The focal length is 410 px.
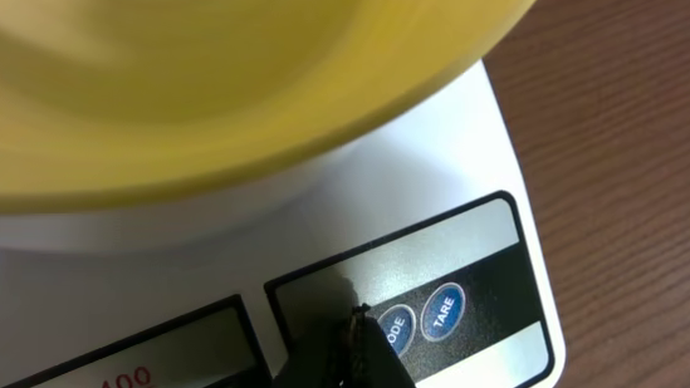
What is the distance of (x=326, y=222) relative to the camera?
9.5 centimetres

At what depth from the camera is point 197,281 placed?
8.8 centimetres

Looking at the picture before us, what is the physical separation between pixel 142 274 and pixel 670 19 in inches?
7.76

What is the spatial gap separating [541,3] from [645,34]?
4.5 centimetres

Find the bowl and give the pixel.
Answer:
(191, 75)

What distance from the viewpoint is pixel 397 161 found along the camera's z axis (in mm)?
100

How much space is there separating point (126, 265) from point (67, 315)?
0.01m

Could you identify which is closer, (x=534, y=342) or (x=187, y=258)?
(x=187, y=258)

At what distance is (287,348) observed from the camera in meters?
0.09

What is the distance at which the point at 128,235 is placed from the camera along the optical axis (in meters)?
0.08

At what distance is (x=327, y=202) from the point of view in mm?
96

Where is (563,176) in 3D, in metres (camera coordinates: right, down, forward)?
(0.074, -0.006, 0.138)

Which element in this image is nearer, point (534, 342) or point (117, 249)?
point (117, 249)

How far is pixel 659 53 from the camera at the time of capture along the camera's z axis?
15.1 cm

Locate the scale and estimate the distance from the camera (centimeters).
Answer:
[492, 212], 10.6 centimeters

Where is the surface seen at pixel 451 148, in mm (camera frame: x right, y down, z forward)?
(27, -11, 104)

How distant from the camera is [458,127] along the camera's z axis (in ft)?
0.34

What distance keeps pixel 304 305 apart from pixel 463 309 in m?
0.04

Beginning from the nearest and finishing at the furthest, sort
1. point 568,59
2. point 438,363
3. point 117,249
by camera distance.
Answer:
point 117,249 < point 438,363 < point 568,59
